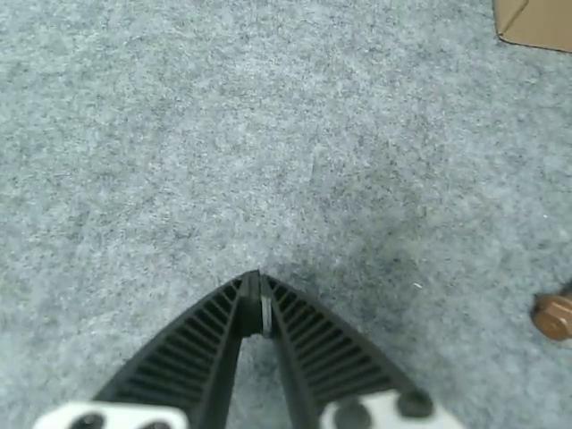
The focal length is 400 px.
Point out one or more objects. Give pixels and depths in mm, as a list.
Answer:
- box (537, 23): 229 mm

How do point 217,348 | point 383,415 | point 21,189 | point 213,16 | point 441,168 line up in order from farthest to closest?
point 213,16
point 441,168
point 21,189
point 217,348
point 383,415

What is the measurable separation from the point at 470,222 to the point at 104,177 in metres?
0.172

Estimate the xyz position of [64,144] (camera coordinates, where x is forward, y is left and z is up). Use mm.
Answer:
(187, 101, 32)

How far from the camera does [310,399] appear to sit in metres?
0.080

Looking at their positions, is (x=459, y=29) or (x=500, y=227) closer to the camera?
(x=500, y=227)

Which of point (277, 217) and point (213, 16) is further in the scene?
point (213, 16)

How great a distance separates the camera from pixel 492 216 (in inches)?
7.74

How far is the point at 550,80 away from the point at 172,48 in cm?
21.6

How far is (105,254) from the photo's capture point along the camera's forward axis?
169 millimetres

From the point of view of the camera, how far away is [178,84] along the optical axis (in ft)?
0.676

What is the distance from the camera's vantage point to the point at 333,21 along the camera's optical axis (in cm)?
23.6

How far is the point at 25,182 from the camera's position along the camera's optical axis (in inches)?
7.00

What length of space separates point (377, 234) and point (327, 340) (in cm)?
9.7

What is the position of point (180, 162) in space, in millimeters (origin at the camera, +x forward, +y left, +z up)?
(189, 49, 25)

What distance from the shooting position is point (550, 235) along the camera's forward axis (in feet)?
0.643

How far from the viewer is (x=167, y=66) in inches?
8.25

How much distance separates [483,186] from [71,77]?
0.212 metres
